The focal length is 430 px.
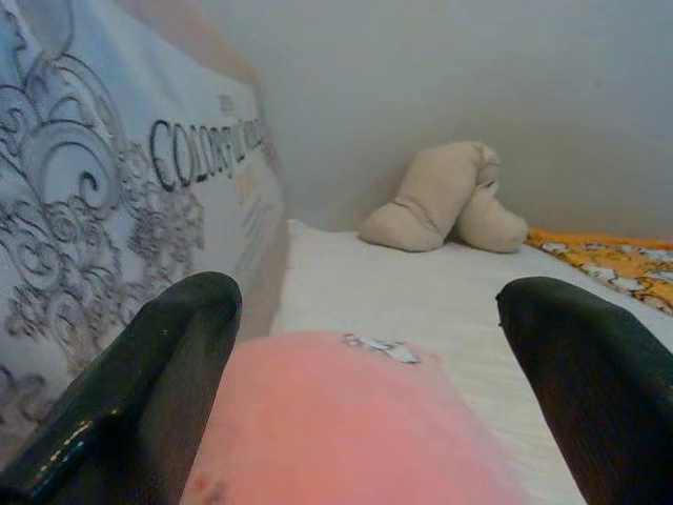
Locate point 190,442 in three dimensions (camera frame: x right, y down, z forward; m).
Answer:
(-0.026, 0.033, 0.075)

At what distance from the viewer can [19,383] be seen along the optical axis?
15.6 cm

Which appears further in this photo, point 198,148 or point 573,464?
point 198,148

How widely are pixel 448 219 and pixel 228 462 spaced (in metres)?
1.048

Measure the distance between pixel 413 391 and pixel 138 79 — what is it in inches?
12.30

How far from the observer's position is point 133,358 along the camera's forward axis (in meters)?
0.064

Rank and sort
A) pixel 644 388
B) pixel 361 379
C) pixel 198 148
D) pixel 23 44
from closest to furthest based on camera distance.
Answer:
pixel 644 388 → pixel 23 44 → pixel 361 379 → pixel 198 148

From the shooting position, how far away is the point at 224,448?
0.800ft

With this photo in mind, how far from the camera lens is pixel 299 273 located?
0.914 m

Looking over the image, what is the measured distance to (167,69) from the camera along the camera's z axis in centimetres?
40.1

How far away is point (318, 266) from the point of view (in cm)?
95.9

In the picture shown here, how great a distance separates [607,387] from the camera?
0.221 feet

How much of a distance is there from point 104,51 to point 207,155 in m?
0.209

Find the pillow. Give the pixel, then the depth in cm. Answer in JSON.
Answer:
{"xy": [347, 421], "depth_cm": 25.8}

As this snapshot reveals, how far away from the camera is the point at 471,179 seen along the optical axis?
119.1cm

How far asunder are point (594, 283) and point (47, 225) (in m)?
1.130

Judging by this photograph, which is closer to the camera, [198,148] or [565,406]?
[565,406]

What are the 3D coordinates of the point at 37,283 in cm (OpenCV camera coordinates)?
(-12.4, 1.3, 17.5)
